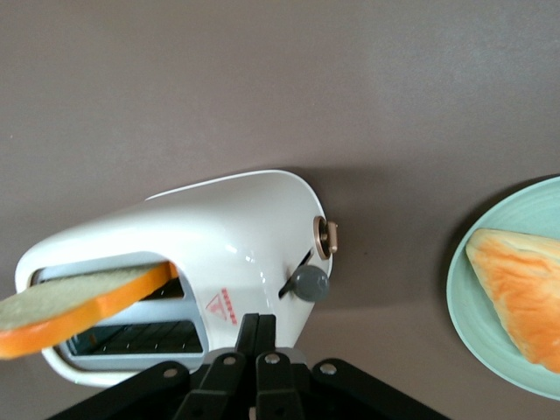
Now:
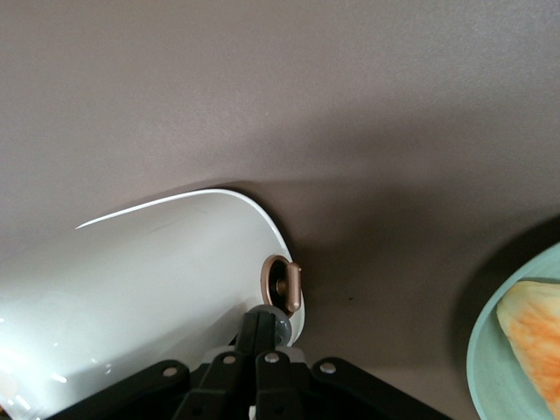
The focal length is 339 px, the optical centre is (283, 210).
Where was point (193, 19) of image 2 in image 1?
[268, 50]
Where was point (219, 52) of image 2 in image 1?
[285, 73]
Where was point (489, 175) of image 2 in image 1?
[461, 164]
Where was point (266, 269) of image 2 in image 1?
[316, 223]
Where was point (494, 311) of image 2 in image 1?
[464, 248]
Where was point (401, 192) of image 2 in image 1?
[405, 175]
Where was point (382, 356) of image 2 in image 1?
[385, 296]
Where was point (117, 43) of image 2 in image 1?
[201, 59]
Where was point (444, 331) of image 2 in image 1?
[429, 272]
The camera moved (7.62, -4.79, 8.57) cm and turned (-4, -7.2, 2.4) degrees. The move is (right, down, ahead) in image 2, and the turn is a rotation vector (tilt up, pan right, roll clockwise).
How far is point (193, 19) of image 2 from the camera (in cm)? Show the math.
In image 1: (268, 50)
Lens distortion: small
Without the rotation = (268, 50) rotated by (4, 7.2, -2.4) degrees = (303, 20)
Parallax in x = 303 − 193 = 110 px
Pixels from centre = 303 − 283 = 20 px
Depth = (focal length × move right − pixels from centre × move ahead) ÷ parallax = (339 × 7.62 − 20 × 8.57) ÷ 110 = (2583.18 − 171.4) ÷ 110 = 2411.78 ÷ 110 = 21.9 cm
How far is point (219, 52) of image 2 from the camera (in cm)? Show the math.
In image 1: (285, 73)
Lens distortion: small
Without the rotation = (285, 73) rotated by (4, 7.2, -2.4) degrees = (322, 43)
Parallax in x = 322 − 219 = 103 px
Pixels from centre = 322 − 283 = 39 px
Depth = (focal length × move right − pixels from centre × move ahead) ÷ parallax = (339 × 7.62 − 39 × 8.57) ÷ 103 = (2583.18 − 334.23) ÷ 103 = 2248.95 ÷ 103 = 21.8 cm
